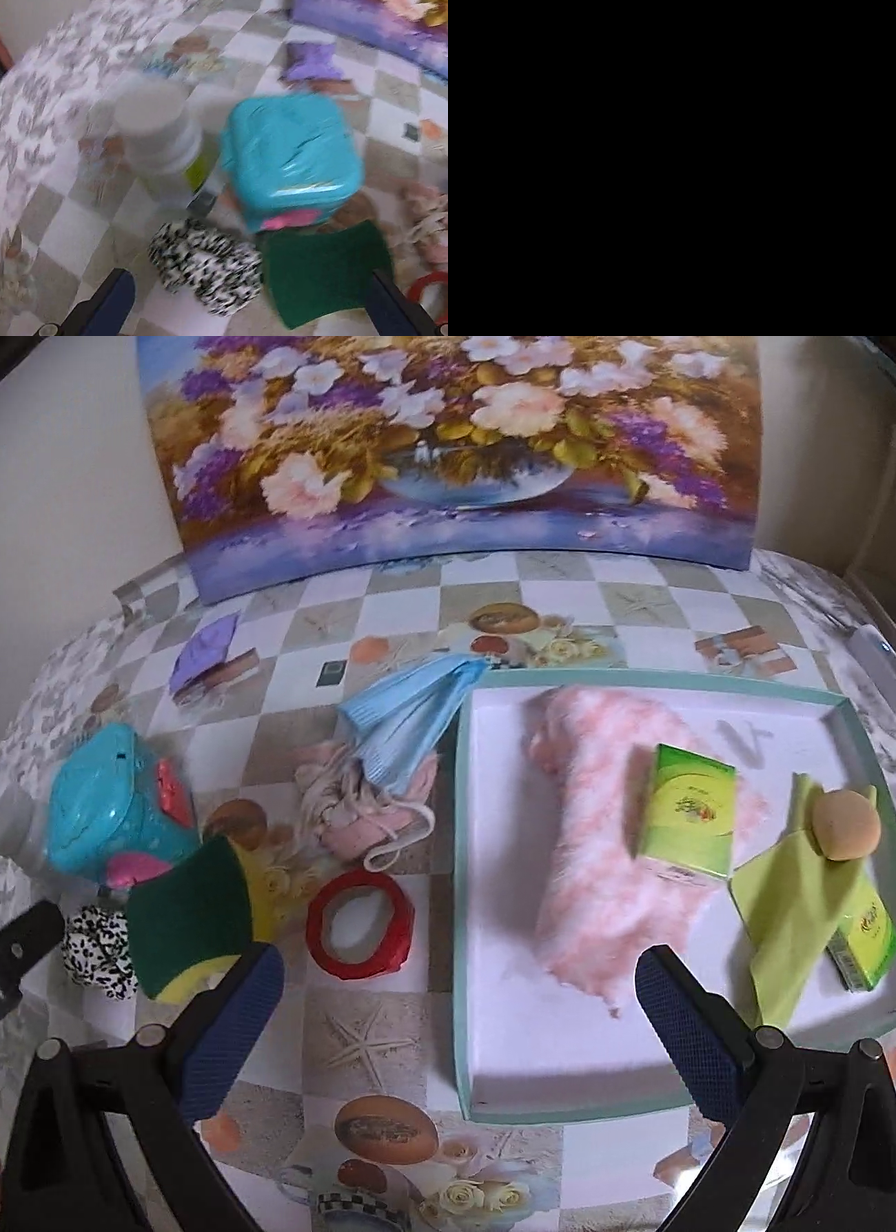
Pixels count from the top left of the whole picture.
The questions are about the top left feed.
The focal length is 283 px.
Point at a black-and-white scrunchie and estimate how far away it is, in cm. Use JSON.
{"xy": [209, 265], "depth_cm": 18.9}
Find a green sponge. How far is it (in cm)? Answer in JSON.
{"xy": [323, 274], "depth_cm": 19.2}
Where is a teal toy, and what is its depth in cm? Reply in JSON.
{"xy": [289, 163], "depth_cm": 16.2}
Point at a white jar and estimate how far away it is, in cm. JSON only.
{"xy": [160, 138], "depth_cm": 16.3}
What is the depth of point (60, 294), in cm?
20.7
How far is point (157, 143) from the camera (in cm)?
16.7
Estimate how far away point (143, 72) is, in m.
0.326
